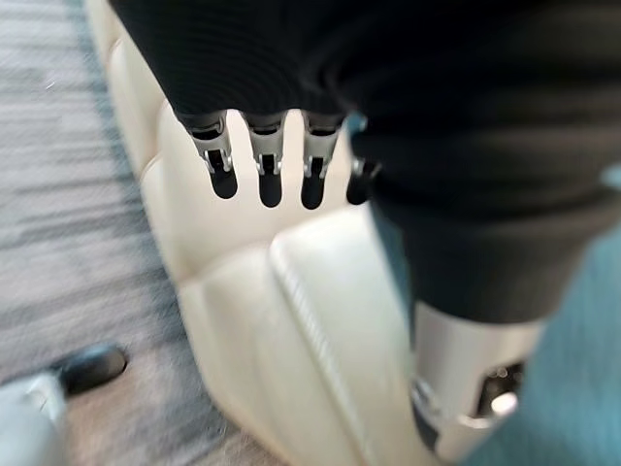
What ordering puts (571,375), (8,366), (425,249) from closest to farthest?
1. (425,249)
2. (571,375)
3. (8,366)

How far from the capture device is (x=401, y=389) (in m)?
0.179

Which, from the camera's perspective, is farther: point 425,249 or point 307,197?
point 307,197

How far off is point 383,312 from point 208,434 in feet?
1.716

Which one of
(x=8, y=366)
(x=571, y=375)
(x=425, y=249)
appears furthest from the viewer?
(x=8, y=366)

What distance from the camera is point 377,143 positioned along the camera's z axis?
0.062 metres

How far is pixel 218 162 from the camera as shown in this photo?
15.2 centimetres

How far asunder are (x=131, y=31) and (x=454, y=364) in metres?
0.099

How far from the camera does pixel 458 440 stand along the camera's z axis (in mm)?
79

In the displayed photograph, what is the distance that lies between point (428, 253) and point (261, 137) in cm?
10.1

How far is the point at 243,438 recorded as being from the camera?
1.897ft

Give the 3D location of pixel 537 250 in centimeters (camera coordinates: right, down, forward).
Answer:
(4.0, 0.0, 5.5)

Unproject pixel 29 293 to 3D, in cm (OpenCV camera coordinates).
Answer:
(-45.9, 6.9, 48.5)

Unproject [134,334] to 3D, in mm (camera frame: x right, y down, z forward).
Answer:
(-321, 148, 538)

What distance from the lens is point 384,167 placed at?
2.55 inches

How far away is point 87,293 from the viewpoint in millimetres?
522

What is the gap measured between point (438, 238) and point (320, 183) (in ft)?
0.386

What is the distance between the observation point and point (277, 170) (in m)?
0.173

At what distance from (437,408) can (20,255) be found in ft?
2.169

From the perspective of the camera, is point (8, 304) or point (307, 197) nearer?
point (307, 197)

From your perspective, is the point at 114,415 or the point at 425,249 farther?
the point at 114,415

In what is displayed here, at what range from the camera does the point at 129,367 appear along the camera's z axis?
522mm

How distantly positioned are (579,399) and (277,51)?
215 mm
